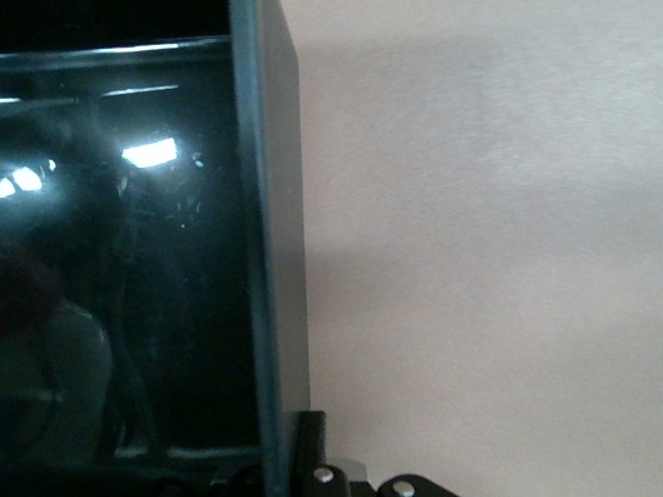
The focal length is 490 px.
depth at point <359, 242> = 20 cm
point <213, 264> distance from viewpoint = 20 cm
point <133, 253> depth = 21 cm
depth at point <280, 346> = 10 cm
